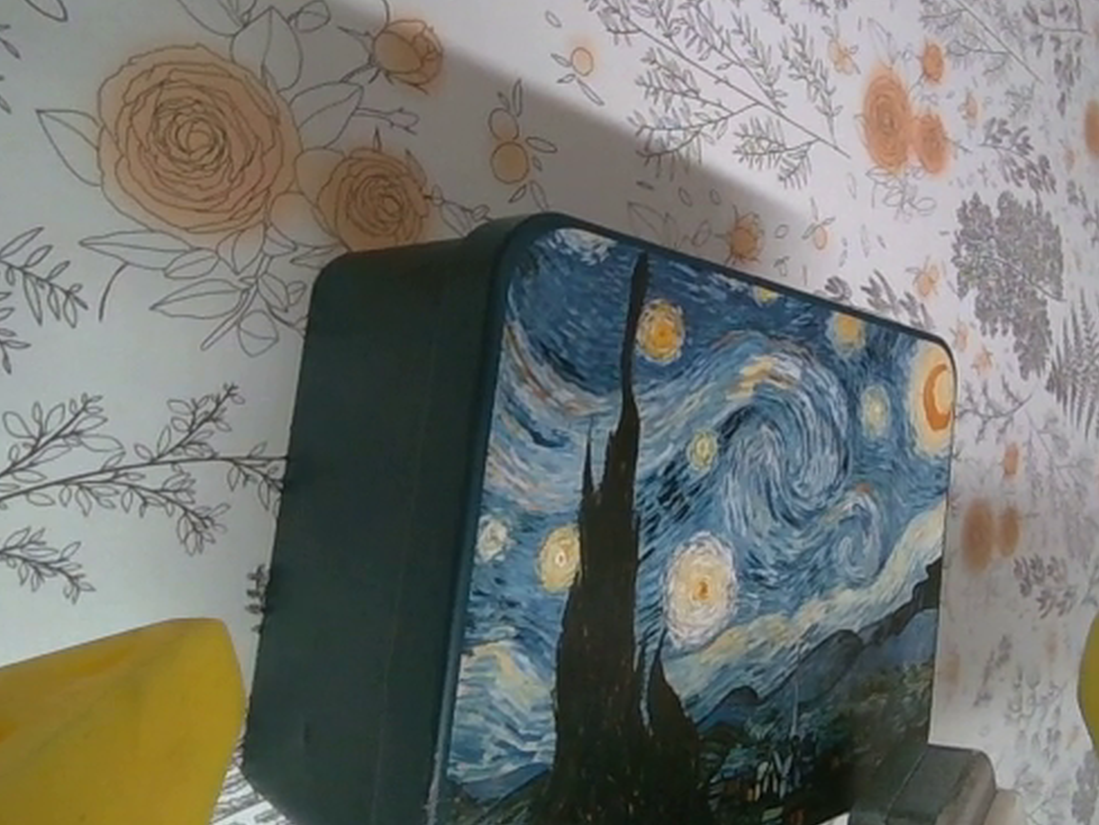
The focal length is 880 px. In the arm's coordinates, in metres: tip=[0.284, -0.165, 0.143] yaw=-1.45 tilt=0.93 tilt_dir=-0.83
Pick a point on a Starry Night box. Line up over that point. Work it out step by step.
Starry Night box: at (603, 601)
Going straight down, the gripper lands at: (204, 517)
Gap right in the image ≈ 0.044 m
Gap up in the image ≈ -0.013 m
Image right, in the arm's axes = (cos(yaw), sin(yaw)) = (cos(-1.45), sin(-1.45)) = (0.121, -0.993)
Image up, in the arm's axes = (-sin(yaw), cos(yaw)) = (0.993, 0.121)
Move = gap right × image right + gap up × image up = 0.044 × (0.121, -0.993) + (-0.013) × (0.993, 0.121) = (-0.008, -0.045) m
New position = tip + move = (0.284, -0.165) + (-0.008, -0.045) = (0.276, -0.210) m
Length of the move = √((-0.008)² + (-0.045)²) = 0.046 m
Lined up before the move (within 0.02 m)? 0.046 ≥ 0.02, so no
